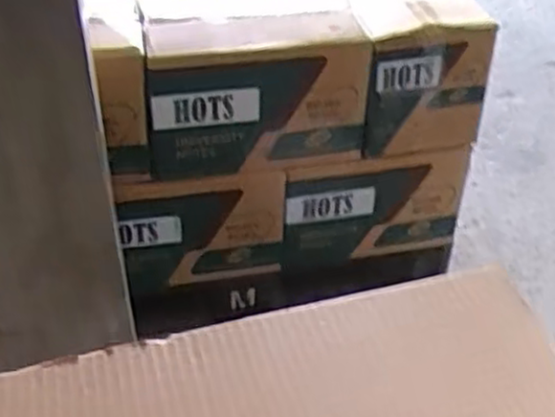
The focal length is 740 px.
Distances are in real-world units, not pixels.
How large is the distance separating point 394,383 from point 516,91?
2.301 metres

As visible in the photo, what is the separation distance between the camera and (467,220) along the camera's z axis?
2066 mm

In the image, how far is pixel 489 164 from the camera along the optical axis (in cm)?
229.4

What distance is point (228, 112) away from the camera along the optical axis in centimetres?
146.3

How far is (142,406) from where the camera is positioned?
1.635 ft

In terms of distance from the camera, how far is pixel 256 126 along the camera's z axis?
1499mm

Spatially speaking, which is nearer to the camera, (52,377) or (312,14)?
(52,377)

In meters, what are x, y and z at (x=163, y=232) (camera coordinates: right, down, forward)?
(-0.245, 0.051, 1.606)

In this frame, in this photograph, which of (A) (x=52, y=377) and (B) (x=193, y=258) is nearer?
(A) (x=52, y=377)

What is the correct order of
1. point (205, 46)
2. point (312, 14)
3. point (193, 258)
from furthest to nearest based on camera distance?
point (193, 258), point (312, 14), point (205, 46)

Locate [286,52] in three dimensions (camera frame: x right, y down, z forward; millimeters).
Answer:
(18, -299, 1407)

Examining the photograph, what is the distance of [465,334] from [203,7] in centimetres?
119.1

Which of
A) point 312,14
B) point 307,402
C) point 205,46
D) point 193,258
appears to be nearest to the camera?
point 307,402

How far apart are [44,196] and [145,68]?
14.16 inches

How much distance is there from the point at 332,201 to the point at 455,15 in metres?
0.484

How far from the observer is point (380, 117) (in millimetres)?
1546

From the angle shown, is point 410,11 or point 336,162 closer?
point 410,11

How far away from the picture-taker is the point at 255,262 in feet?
5.758

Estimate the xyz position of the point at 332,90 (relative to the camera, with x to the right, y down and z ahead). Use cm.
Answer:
(11.2, -23.8, 148.6)

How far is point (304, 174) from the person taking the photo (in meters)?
1.614

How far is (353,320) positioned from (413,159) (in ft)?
3.766

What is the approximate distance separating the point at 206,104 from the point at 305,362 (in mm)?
975

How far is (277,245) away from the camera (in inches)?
68.42
